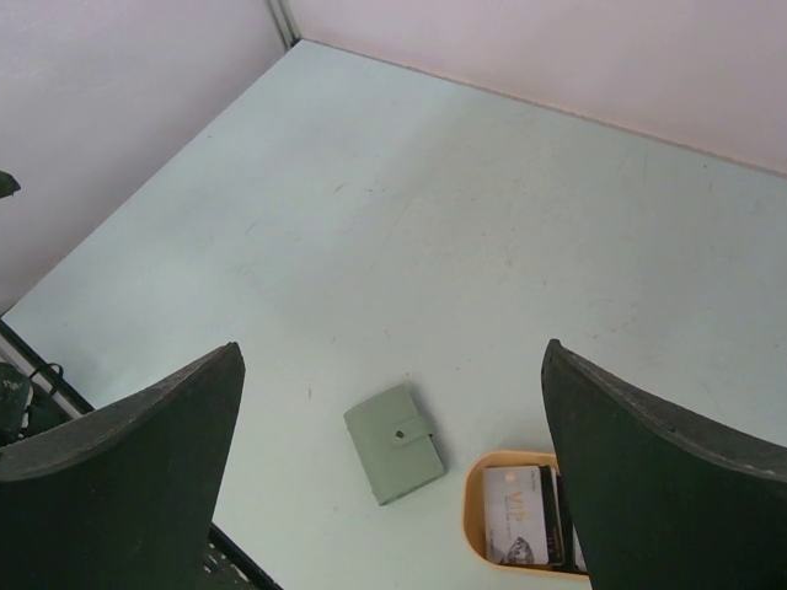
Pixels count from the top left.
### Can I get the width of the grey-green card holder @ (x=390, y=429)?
82 mm

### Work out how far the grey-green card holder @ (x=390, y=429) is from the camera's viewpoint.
549 mm

